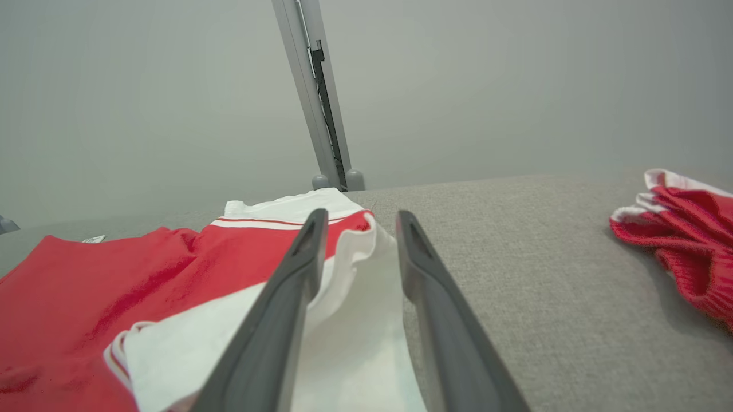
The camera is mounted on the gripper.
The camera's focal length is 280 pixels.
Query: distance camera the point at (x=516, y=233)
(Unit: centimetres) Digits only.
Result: 22.3
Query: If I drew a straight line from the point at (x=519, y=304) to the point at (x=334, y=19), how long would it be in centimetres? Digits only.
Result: 50.3
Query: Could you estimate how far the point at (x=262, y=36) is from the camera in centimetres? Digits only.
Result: 49.1
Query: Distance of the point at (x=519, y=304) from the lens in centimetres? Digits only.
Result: 17.0
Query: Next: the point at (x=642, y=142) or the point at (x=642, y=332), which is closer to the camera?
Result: point at (x=642, y=332)
